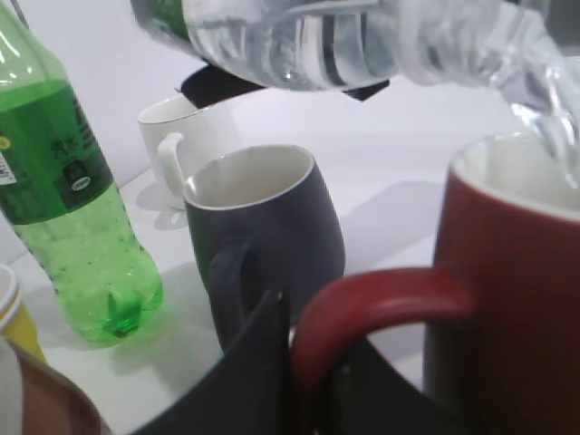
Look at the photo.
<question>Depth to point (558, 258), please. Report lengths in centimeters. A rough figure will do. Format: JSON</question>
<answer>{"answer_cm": 7}</answer>
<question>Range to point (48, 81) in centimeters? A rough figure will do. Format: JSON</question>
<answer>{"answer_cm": 22}</answer>
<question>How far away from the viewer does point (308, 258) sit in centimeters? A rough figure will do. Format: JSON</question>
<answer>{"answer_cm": 24}</answer>
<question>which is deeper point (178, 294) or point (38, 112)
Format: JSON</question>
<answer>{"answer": "point (178, 294)"}</answer>
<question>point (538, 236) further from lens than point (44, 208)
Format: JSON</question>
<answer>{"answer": false}</answer>
